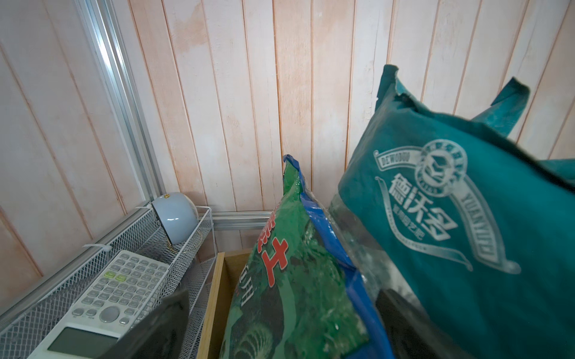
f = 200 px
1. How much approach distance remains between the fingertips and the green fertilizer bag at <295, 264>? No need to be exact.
About 0.03 meters
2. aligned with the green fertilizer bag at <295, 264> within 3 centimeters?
Yes
